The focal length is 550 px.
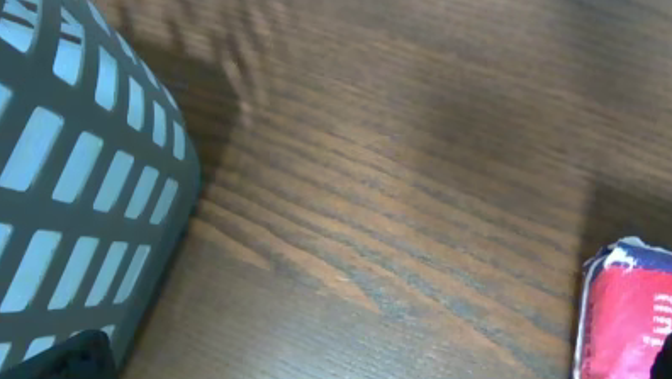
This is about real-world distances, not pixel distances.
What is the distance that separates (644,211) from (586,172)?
0.034m

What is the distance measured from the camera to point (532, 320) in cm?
26.3

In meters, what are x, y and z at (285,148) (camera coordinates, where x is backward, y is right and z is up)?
(-0.306, -0.027, 0.023)

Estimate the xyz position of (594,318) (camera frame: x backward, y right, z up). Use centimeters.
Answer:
(-21.4, 10.4, -5.2)

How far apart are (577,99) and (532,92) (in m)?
0.024

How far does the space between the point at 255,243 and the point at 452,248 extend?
0.339 feet

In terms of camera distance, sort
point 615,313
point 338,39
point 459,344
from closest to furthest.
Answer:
1. point 615,313
2. point 459,344
3. point 338,39

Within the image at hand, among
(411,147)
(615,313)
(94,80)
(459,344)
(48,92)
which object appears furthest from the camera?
(411,147)

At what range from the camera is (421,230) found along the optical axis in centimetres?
28.2

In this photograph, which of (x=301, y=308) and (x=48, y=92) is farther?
(x=301, y=308)

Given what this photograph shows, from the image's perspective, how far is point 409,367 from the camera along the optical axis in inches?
10.61

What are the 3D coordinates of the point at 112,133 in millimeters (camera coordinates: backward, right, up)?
(-198, -77, 20)

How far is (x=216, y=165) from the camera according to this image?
31.2cm

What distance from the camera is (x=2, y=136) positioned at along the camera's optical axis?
0.150 m

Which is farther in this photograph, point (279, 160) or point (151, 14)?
point (151, 14)

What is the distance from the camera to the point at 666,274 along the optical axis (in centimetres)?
20.6

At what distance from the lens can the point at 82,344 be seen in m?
0.092

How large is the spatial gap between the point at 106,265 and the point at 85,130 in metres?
0.064

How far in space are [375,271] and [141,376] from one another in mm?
132

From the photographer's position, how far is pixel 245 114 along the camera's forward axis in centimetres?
31.5

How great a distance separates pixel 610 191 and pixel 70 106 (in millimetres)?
240

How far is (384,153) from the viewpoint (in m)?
0.295

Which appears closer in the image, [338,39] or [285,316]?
[285,316]
